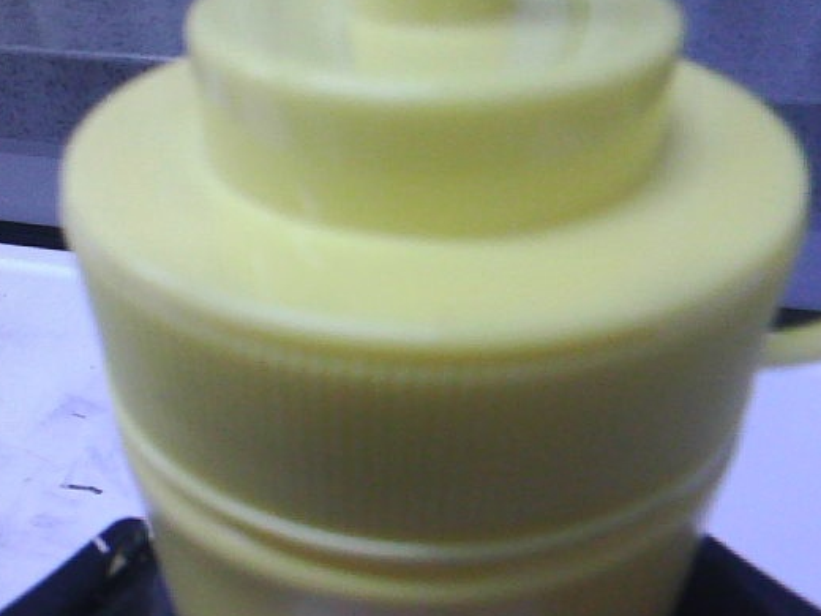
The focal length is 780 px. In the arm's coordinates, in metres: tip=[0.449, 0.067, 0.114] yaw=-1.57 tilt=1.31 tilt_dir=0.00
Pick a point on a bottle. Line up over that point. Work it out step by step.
Bottle: at (430, 310)
Spot straight below the gripper: (395, 568)
Error right in the picture ≈ 0.003 m
Error up in the picture ≈ -0.023 m, after correcting for the viewing angle (in raw pixels, the point is above the landing spot)
Picture right, in the arm's axes = (cos(yaw), sin(yaw)) = (cos(-1.57), sin(-1.57)) = (0.001, -1.000)
Picture up, in the arm's axes = (-sin(yaw), cos(yaw)) = (1.000, 0.001)
Move = error right × picture right + error up × picture up = 0.003 × (0.001, -1.000) + (-0.023) × (1.000, 0.001) = (-0.023, -0.003) m
New position = tip + move = (0.449, 0.067) + (-0.023, -0.003) = (0.426, 0.064) m
Length of the move = √((-0.023)² + (-0.003)²) = 0.023 m
Lined up before the move (within 0.02 m)? 0.023 ≥ 0.02, so no
